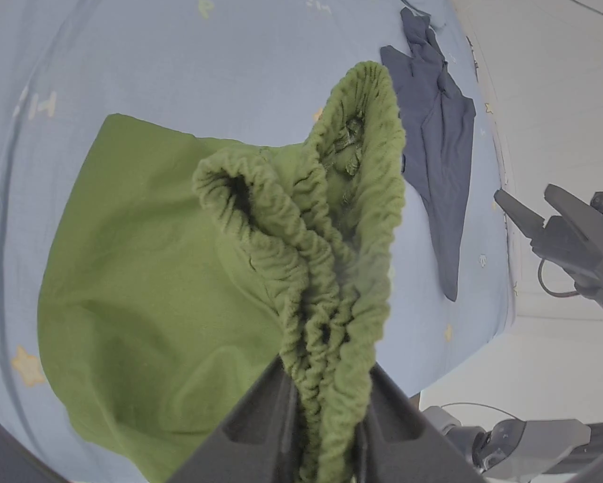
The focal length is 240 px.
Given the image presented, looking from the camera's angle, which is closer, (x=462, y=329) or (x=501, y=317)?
(x=462, y=329)

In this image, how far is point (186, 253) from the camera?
20.5 centimetres

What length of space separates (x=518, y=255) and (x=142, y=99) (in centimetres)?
96.6

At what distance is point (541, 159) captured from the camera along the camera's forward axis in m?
0.53

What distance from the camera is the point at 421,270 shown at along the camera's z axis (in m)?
0.39

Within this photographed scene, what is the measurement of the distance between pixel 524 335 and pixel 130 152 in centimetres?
100.1

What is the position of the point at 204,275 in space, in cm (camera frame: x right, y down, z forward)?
(-8.5, 3.0, 20.9)

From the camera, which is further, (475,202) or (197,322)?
(475,202)

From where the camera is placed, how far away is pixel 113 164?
0.17 m

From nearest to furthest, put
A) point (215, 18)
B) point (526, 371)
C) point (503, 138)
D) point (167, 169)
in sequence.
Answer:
point (167, 169), point (215, 18), point (526, 371), point (503, 138)

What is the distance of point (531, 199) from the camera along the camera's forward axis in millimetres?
566

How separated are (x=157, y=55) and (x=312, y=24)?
0.812 feet

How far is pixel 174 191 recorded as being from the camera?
194mm

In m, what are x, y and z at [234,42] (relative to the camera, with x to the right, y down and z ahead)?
(-0.088, -0.244, 0.243)

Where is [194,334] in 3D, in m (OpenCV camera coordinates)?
(-0.095, 0.083, 0.202)

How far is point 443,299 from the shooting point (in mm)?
421

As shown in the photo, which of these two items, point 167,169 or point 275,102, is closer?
point 167,169

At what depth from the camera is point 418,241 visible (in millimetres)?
386

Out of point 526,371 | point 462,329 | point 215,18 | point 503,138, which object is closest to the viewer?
point 215,18

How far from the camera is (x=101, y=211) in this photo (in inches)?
6.62

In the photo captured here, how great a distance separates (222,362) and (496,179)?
2.801ft

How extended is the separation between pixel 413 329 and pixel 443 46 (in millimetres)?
799

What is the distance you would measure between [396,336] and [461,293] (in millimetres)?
228
